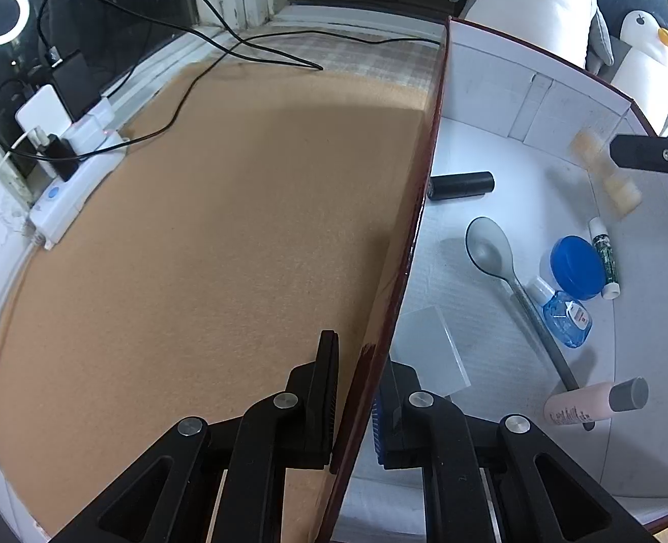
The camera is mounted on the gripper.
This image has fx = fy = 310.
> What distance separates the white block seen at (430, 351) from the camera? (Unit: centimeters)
Maybe 14 cm.
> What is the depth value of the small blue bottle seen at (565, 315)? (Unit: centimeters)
15 cm or so.
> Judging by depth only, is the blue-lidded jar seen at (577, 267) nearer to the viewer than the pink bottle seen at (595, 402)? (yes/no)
no
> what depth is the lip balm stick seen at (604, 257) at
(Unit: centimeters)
The depth is 18 cm.
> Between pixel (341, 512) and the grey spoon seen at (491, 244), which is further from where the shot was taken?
I'd go with the grey spoon seen at (491, 244).
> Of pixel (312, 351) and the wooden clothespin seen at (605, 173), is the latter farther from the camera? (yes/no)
yes
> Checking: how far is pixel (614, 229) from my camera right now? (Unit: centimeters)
It's about 18 cm away.
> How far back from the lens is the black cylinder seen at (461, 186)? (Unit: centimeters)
20 cm or so.
